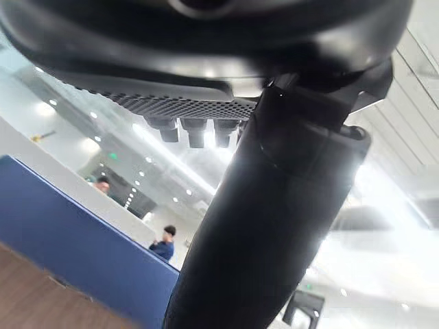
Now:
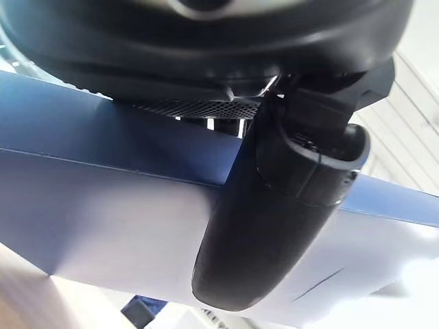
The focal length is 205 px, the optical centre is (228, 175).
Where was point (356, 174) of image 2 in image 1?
on the gripper
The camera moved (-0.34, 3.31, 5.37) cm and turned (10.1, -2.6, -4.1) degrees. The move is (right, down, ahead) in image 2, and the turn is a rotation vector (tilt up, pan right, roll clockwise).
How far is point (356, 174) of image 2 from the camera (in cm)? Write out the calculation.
Match in image 1: it moves with the camera, so can't triangulate
Depth ≈ 4.7 cm
